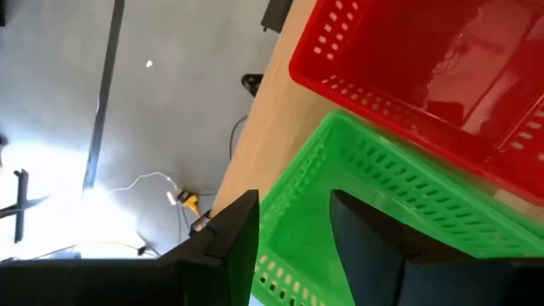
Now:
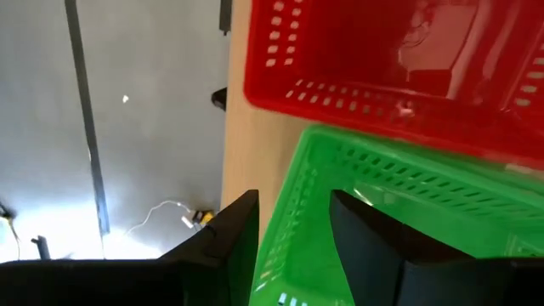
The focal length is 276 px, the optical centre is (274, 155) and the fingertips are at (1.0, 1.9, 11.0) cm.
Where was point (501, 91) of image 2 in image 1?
[501, 132]
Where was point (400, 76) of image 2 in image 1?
[421, 96]
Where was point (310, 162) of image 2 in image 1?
[324, 144]
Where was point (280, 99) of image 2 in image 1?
[316, 81]
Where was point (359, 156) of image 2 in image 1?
[368, 150]
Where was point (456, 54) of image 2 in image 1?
[476, 92]
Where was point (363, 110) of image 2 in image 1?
[383, 113]
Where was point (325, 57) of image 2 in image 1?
[361, 62]
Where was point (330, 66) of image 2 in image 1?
[363, 71]
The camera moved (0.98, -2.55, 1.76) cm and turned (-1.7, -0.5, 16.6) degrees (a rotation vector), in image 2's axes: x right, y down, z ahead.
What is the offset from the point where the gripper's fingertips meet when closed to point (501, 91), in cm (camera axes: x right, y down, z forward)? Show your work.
Same point in image 1: (501, 132)
Lens distortion: small
Corrected for the turn = (501, 132) rotated by (1.7, 0.5, -16.6) degrees = (489, 58)
Disparity in y = 58 − 91 = -33 px
Pixels from centre = 58 − 155 = -97 px
Depth = (focal length × move down − pixels from centre × move ahead) ÷ disparity = (276 × (-2.55) − (-97) × 1.76) ÷ (-33) = (-703.8 − (-170.72)) ÷ (-33) = -533.08 ÷ (-33) = 16.2 cm
Right of the camera ≈ 13.5 cm
Down from the camera ≈ -3.8 cm
Offset = (right, down, depth) − fingertips = (13.5, -3.8, 16.2) − (1.0, 1.9, 11.0) = (12.5, -5.7, 5.2) cm
Between the fingers? no
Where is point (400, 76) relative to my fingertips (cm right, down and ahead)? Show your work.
Same point in image 1: (421, 96)
Lens distortion: small
Corrected for the turn = (421, 96) rotated by (1.7, 0.5, -16.6) degrees = (401, 47)
Disparity in y = 47 − 76 = -29 px
Pixels from centre = 47 − 155 = -108 px
Depth = (focal length × move down − pixels from centre × move ahead) ÷ disparity = (276 × (-2.55) − (-108) × 1.76) ÷ (-29) = (-703.8 − (-190.08)) ÷ (-29) = -513.72 ÷ (-29) = 17.7 cm
Right of the camera = (x − centre x) × depth ÷ focal length = (400 − 274) × 17.7 ÷ 276 = 8.1 cm
Down from the camera = (y − centre y) × depth ÷ focal length = (76 − 155) × 17.7 ÷ 276 = -5.1 cm
Offset = (right, down, depth) − fingertips = (8.1, -5.1, 17.7) − (1.0, 1.9, 11.0) = (7.1, -7.0, 6.7) cm
Between the fingers? no
